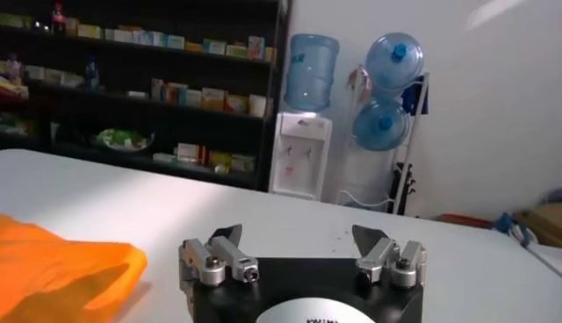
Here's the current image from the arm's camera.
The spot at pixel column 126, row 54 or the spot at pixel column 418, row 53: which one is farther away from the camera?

the spot at pixel column 126, row 54

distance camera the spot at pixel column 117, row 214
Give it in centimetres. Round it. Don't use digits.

forty-nine centimetres

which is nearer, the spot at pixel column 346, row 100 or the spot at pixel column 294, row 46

the spot at pixel column 294, row 46

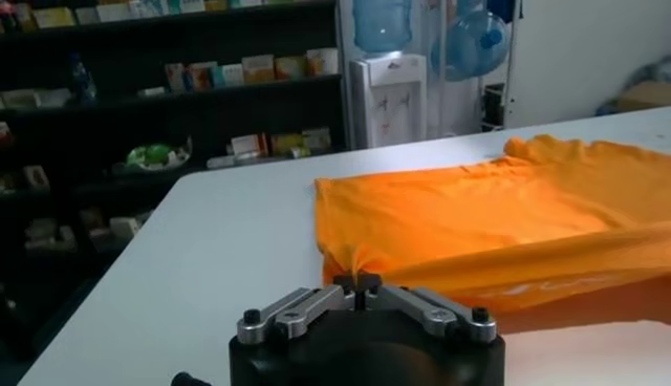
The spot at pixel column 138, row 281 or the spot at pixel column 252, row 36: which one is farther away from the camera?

the spot at pixel column 252, row 36

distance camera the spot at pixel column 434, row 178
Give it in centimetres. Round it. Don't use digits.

fifty-three centimetres

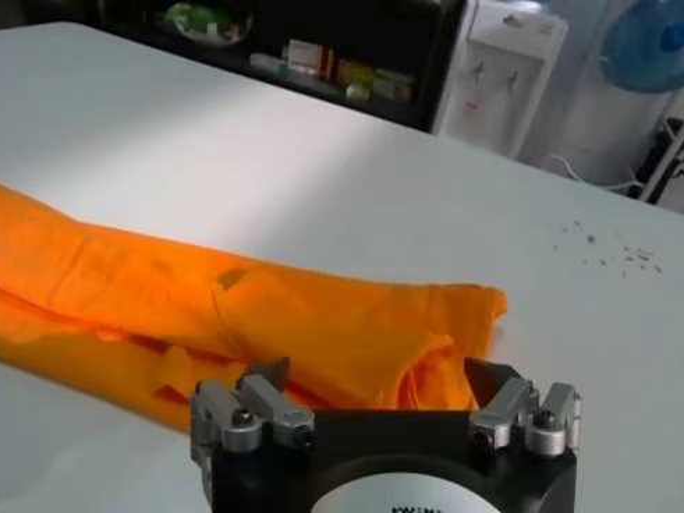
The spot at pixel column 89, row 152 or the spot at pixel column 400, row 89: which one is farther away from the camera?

the spot at pixel column 400, row 89

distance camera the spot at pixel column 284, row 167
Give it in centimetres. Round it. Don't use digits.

fifty centimetres

